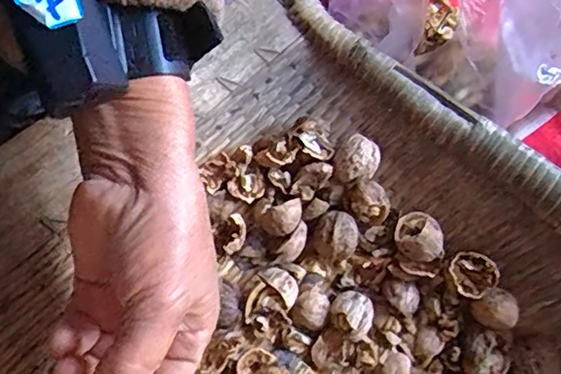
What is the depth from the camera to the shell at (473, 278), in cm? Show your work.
Edges: (447, 275), (500, 275)
Real span across the view ≈ 3.6 cm
Apparent span = 500 - 447 = 53 px
Focal length ≈ 550 px
Depth = focal length × real span / apparent span = 550 × 3.6 / 53 = 37.4 cm
